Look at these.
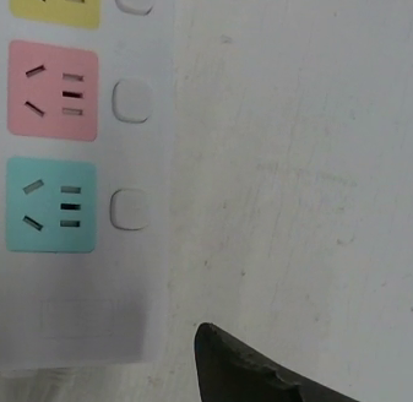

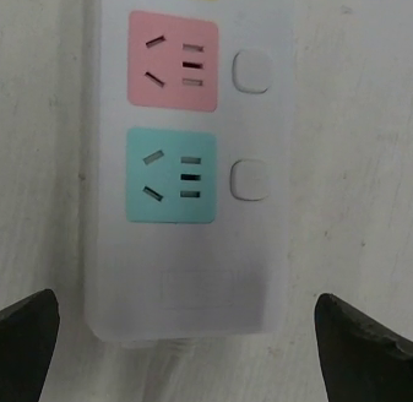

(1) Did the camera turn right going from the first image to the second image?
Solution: No.
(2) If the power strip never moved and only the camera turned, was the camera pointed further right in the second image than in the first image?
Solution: No.
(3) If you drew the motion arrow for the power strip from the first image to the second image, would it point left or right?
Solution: Right.
